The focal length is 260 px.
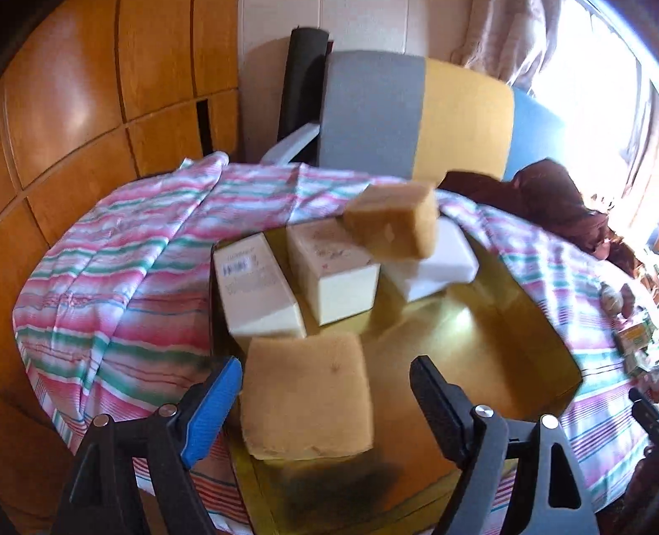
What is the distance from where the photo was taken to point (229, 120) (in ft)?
3.42

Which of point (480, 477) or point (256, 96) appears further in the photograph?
point (256, 96)

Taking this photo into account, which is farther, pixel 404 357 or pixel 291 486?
pixel 404 357

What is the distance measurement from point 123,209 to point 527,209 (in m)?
0.88

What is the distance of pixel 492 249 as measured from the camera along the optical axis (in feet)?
1.11

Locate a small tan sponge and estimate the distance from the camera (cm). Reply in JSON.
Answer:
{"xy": [393, 224], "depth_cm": 19.3}

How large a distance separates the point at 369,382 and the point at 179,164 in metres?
1.01

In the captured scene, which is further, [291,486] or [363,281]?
[363,281]

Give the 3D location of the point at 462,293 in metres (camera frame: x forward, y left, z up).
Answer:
(0.258, -0.148, -0.027)

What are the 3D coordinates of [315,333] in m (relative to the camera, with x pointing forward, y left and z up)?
(0.215, 0.012, -0.057)

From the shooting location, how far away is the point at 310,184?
43.5 cm

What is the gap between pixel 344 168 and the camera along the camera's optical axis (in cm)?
96.9

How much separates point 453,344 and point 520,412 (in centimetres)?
9.9

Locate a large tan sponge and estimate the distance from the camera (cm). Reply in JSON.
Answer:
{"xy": [307, 396], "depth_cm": 12.7}

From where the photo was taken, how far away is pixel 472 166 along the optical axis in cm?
84.0

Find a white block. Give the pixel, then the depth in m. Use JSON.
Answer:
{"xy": [435, 266], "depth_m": 0.219}

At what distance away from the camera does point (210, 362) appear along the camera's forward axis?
7.49 inches

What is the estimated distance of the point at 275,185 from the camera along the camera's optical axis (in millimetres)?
440

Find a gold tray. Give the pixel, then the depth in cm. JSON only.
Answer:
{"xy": [476, 349], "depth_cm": 20.6}

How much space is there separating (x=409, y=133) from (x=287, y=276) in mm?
850

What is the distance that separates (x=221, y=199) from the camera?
1.310 ft
